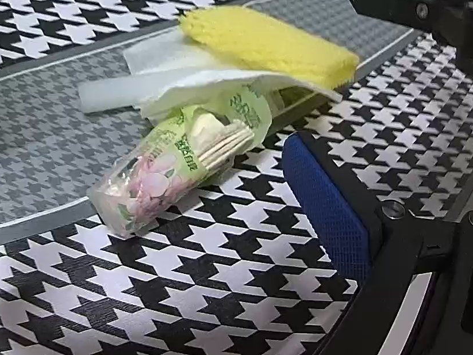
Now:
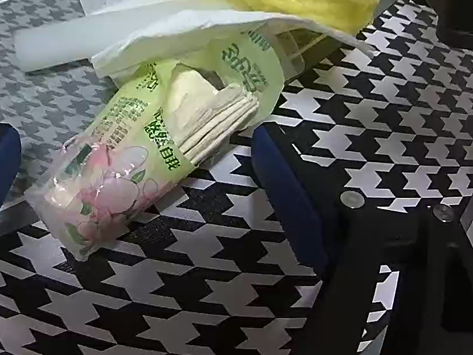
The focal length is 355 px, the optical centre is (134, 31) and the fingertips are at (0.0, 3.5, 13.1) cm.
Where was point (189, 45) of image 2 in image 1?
[206, 94]
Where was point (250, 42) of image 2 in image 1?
[248, 92]
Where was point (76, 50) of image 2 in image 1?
[124, 99]
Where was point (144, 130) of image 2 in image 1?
[174, 145]
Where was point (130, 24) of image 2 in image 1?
[165, 80]
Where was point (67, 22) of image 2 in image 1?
[117, 79]
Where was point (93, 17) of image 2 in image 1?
[137, 76]
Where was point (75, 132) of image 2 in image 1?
[121, 155]
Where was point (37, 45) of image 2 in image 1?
[95, 94]
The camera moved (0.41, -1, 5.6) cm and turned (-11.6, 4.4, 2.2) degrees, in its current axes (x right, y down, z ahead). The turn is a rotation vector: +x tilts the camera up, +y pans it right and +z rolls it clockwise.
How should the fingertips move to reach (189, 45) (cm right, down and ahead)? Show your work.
Same point in image 1: (206, 94)
Lens distortion: too large to triangulate
Depth by eye ≈ 12.2 cm
Right of the camera = (x - centre x) * depth / focal length = (189 - 134) * 12.2 / 355 = 1.9 cm
Down from the camera = (y - centre y) * depth / focal length = (45 - 31) * 12.2 / 355 = 0.5 cm
From the fingertips = (right, down, depth) - fingertips = (1.9, 0.5, 12.2) - (0.0, 3.5, 13.1) = (1.9, -3.0, -0.9) cm
Is that point where the fingertips would close? no
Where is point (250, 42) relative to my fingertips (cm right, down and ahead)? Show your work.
Same point in image 1: (248, 92)
Lens distortion: too large to triangulate
Depth by eye ≈ 11.7 cm
Right of the camera ≈ 4.0 cm
Down from the camera ≈ 0.4 cm
From the fingertips = (right, down, depth) - fingertips = (4.0, 0.4, 11.7) - (0.0, 3.5, 13.1) = (4.0, -3.1, -1.4) cm
Is that point where the fingertips would close? no
